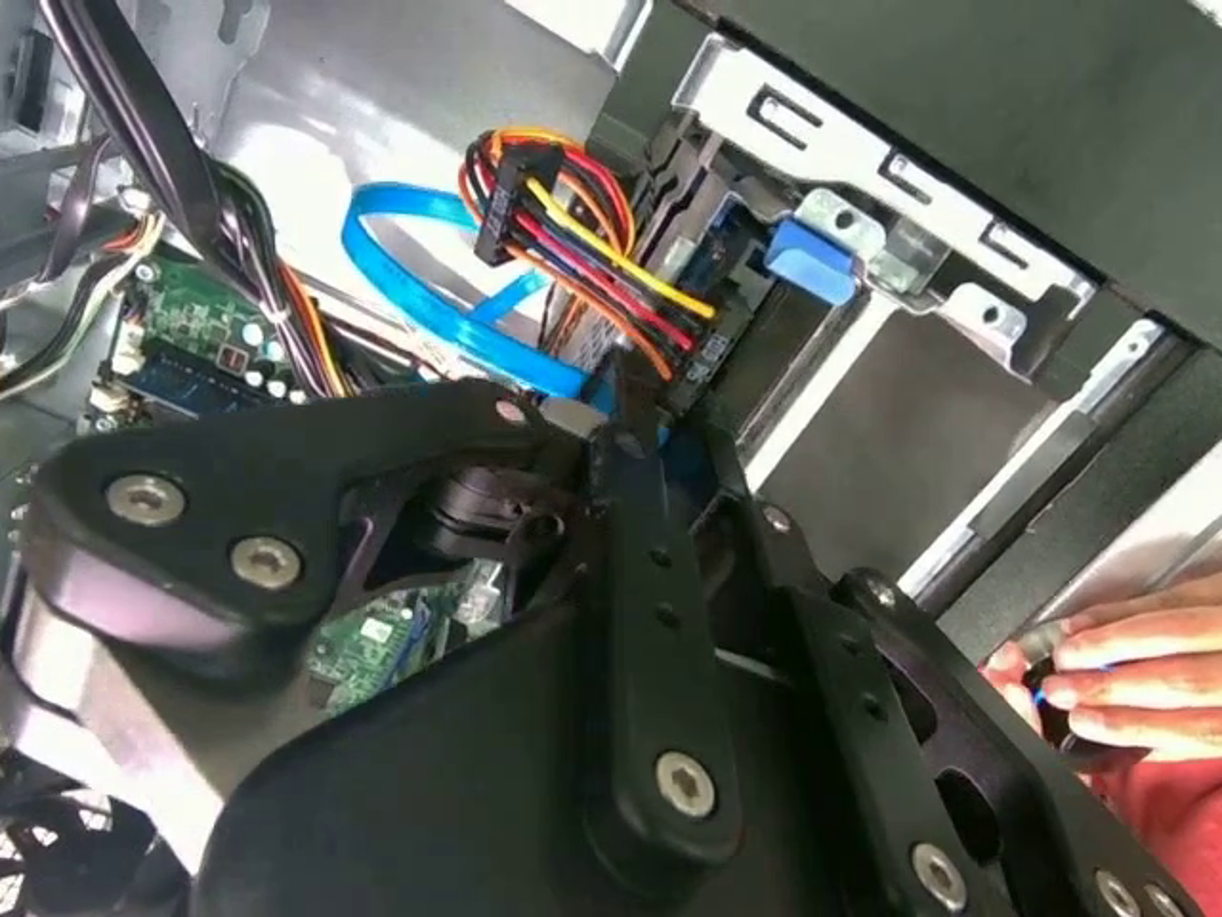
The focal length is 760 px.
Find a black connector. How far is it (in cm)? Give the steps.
Position in the image: (541, 161)
Edges: (483, 261), (541, 145)
Apparent size = sqrt((541 - 483)**2 + (261 - 145)**2) = 130 px
Real size ~ 2.5 cm
Depth = focal length * real size / apparent size = 760 * 2.5 / 130 = 14.6 cm
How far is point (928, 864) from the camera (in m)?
0.065
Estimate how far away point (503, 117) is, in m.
0.274
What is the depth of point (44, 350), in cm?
28.8
